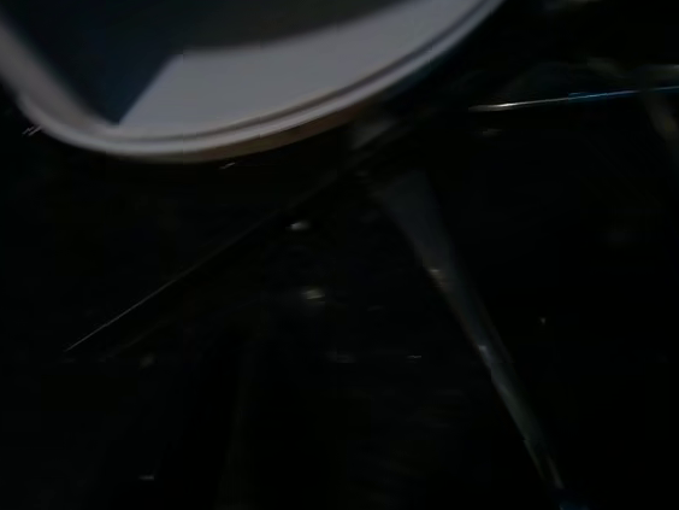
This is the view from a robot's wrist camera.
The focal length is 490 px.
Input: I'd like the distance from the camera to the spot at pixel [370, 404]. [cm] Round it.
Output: Approximately 10 cm
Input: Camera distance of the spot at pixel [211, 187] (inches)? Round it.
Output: Approximately 6 in
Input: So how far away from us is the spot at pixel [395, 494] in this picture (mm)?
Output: Approximately 91 mm
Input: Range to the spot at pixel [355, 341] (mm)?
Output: Approximately 104 mm
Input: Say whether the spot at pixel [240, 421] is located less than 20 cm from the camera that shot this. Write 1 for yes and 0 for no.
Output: 1
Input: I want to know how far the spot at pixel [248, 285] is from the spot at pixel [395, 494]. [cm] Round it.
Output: Approximately 6 cm
